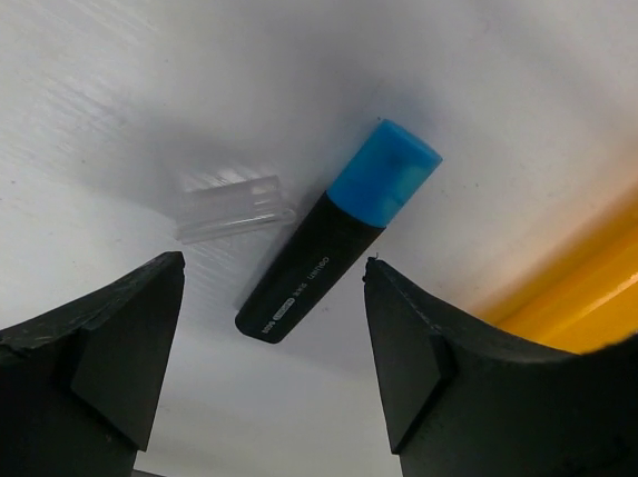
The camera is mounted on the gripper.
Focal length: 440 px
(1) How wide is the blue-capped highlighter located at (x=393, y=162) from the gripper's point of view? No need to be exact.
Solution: 26 mm
